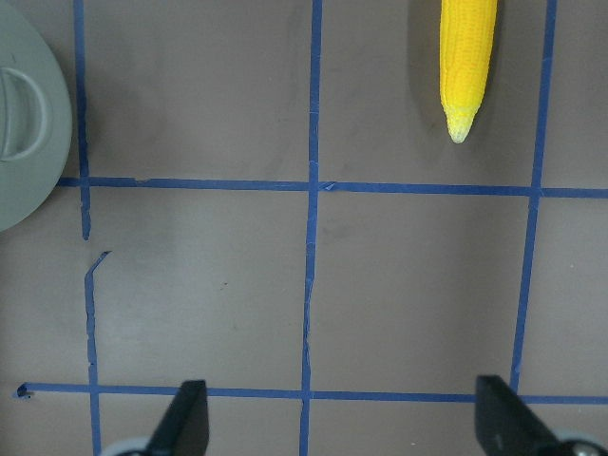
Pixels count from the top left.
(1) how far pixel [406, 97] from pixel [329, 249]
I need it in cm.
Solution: about 17.6 centimetres
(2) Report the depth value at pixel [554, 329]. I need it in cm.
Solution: about 49.0 centimetres
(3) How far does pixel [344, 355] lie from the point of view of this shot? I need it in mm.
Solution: about 496 millimetres
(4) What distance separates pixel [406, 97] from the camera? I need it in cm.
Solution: about 45.1 centimetres
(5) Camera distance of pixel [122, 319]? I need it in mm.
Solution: about 490 millimetres
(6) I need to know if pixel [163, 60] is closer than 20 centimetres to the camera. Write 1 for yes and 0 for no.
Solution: 0
